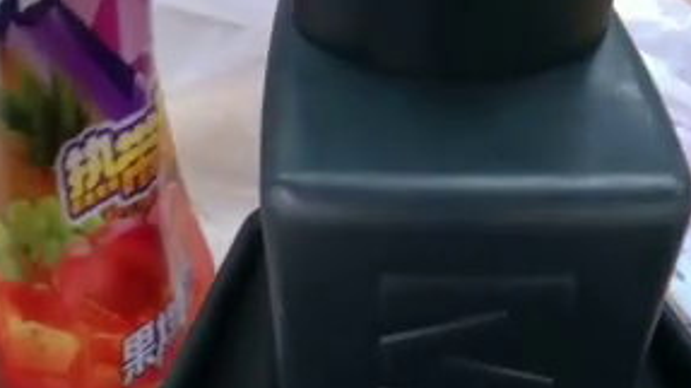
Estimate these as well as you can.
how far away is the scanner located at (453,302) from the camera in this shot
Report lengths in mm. about 66 millimeters
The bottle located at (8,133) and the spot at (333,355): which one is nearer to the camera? the spot at (333,355)
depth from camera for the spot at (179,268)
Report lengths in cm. about 17.3 centimeters
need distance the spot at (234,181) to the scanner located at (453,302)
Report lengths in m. about 0.214 meters
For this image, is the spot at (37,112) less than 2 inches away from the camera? no
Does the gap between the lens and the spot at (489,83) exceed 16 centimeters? no
